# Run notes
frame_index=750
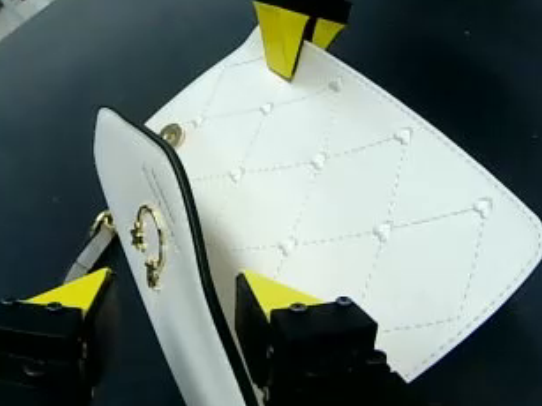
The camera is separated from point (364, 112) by 7 in.
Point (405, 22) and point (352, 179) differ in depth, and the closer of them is point (352, 179).
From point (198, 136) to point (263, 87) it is 2 in.
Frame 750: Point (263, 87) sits 8 in from the camera.
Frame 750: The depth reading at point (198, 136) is 8 in.
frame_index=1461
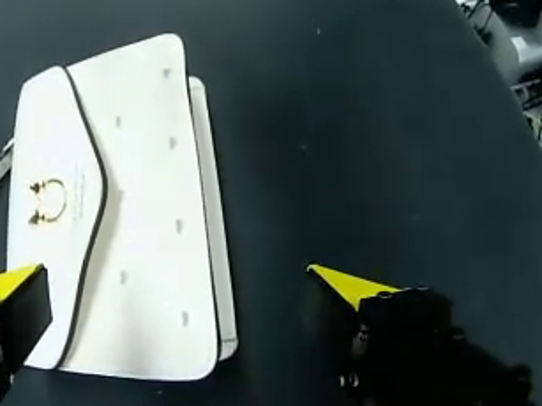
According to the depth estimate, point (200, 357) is 7 in from the camera.
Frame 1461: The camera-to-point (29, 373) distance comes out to 8 in.
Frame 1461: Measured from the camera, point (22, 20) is 12 in away.
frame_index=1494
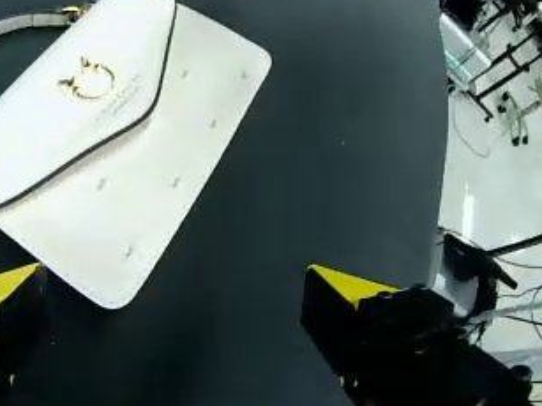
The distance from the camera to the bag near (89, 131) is 7 in.
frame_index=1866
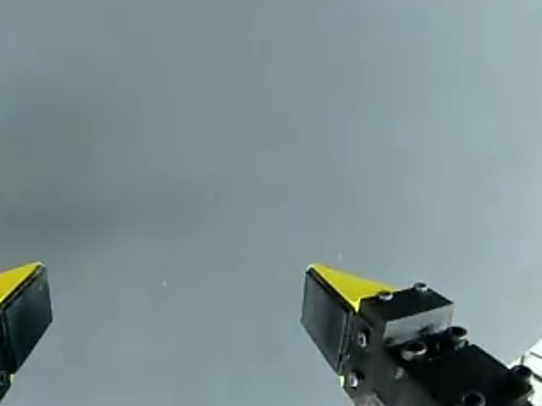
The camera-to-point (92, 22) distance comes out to 9 in.
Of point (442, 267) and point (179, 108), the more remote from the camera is point (442, 267).
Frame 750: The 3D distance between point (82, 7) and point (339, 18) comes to 18 in.
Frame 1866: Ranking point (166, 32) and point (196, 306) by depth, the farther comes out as point (196, 306).
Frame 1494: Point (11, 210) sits 6 in from the camera.
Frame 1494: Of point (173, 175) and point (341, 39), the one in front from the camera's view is point (173, 175).
